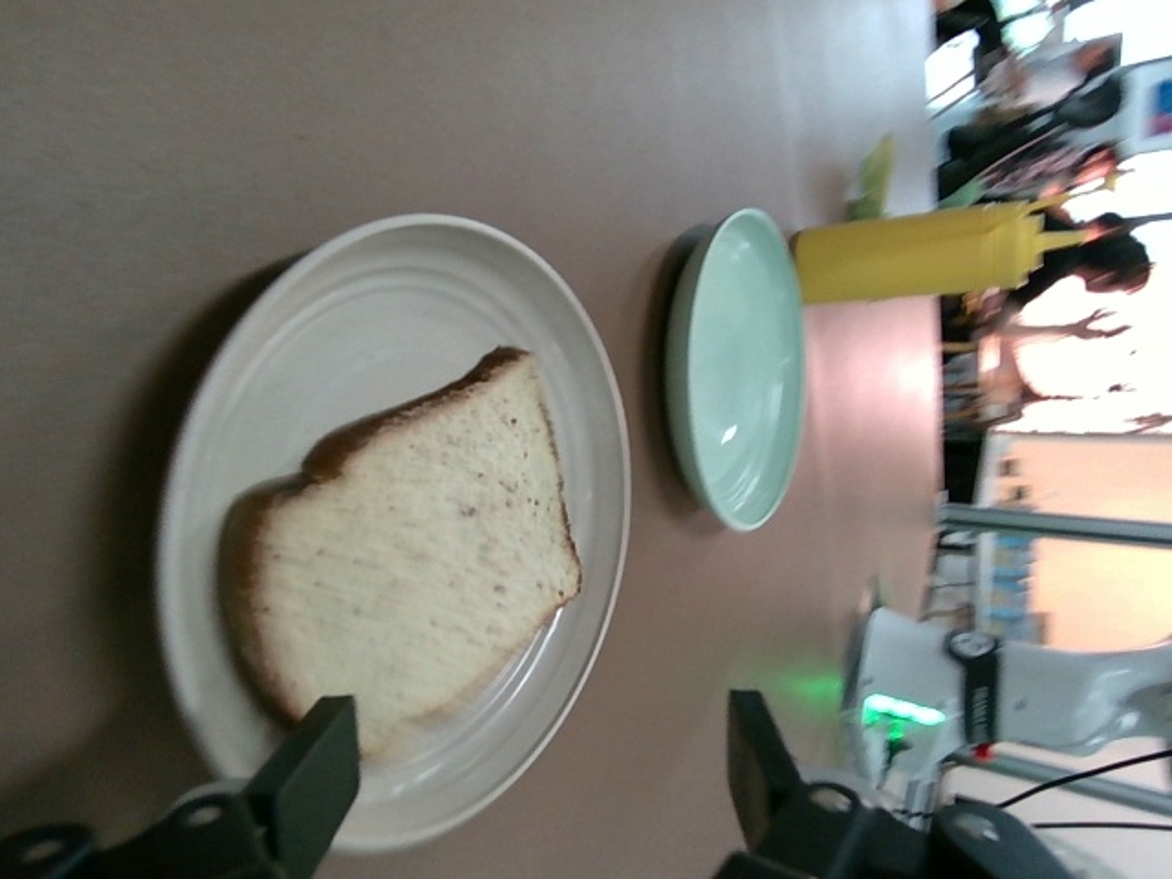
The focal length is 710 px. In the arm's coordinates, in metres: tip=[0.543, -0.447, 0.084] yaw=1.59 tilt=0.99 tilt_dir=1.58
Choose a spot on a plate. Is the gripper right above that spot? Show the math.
Plate: at (735, 321)
Spot straight below the gripper: (335, 651)
Offset right in the image ≈ 0.340 m
Offset up in the image ≈ 0.116 m
Image right, in the arm's axes = (cos(yaw), sin(yaw)) = (cos(1.59), sin(1.59)) = (-0.019, 1.000)
Image up, in the arm's axes = (-sin(yaw), cos(yaw)) = (-1.000, -0.019)
Move = offset right · image right + offset up · image up = 0.340 · (-0.019, 1.000) + 0.116 · (-1.000, -0.019) = (-0.122, 0.338) m
New position = tip + move = (0.543, -0.447) + (-0.122, 0.338) = (0.421, -0.109) m
Distance to move = √((-0.122)² + 0.338²) = 0.359 m
Lined up (within 0.02 m)? 0.359 ≥ 0.02, so no
